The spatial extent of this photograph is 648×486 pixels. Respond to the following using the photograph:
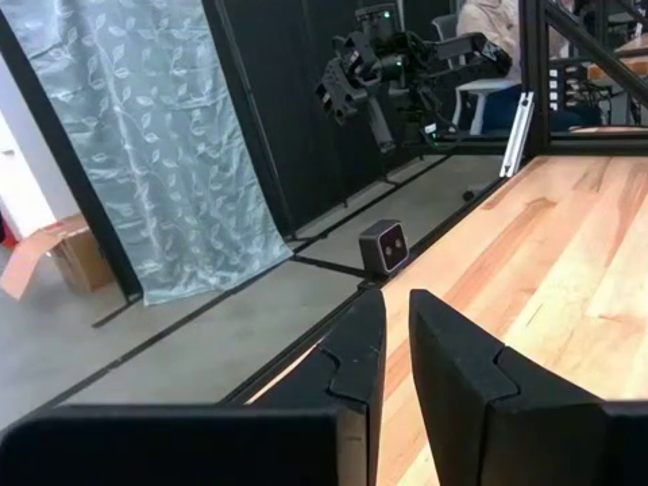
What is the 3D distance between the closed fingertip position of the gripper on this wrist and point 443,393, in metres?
0.032

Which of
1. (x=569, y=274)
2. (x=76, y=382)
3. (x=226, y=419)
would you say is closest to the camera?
(x=226, y=419)

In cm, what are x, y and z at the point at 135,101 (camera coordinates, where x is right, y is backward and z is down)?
(-81.3, -197.2, -61.4)

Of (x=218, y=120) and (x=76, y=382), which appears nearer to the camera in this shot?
(x=76, y=382)

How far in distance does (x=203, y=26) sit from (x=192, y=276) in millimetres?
1202

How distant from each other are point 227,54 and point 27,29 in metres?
0.791

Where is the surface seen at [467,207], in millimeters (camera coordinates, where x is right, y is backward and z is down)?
(202, -599, -50)

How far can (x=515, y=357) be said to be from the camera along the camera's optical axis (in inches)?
2.70

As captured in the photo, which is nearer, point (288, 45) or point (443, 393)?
point (443, 393)

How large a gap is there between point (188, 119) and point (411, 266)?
1.894 meters

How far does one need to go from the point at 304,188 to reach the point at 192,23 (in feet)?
3.327

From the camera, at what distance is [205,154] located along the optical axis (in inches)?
86.87

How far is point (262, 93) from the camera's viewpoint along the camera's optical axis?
233.9 cm

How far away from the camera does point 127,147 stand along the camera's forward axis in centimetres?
199.5

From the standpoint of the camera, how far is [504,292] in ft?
1.318

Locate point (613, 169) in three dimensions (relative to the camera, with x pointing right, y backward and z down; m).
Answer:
(0.422, -0.600, -0.107)

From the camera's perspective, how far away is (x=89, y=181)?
2.025 m

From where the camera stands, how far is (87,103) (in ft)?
6.292

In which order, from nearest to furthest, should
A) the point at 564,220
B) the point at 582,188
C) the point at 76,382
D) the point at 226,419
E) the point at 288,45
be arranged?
the point at 226,419, the point at 564,220, the point at 582,188, the point at 76,382, the point at 288,45

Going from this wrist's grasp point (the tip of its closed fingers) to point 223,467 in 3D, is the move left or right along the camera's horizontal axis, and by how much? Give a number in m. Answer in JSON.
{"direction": "left", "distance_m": 0.028}

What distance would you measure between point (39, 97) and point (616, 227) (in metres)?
2.159

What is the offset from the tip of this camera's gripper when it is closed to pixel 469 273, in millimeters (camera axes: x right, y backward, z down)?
(132, -339, 14)

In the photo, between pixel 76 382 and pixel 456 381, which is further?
pixel 76 382

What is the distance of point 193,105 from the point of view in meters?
2.132

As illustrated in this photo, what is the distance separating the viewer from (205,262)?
89.86 inches

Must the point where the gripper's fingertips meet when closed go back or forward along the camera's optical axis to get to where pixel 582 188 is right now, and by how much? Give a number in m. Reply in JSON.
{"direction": "forward", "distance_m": 0.455}

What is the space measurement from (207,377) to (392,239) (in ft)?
4.554
